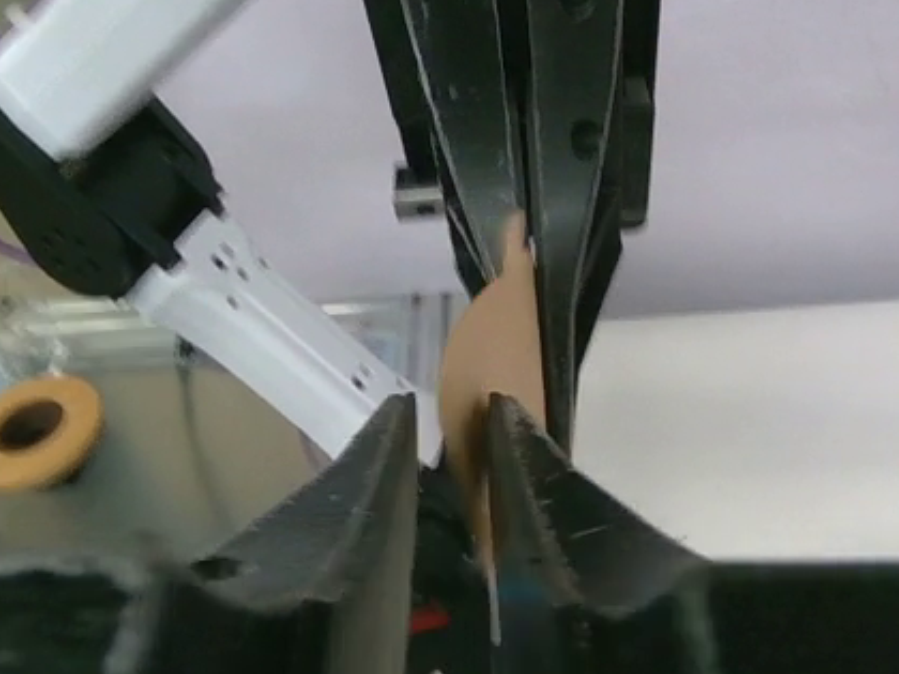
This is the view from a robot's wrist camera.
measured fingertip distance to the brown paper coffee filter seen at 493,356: 21 mm
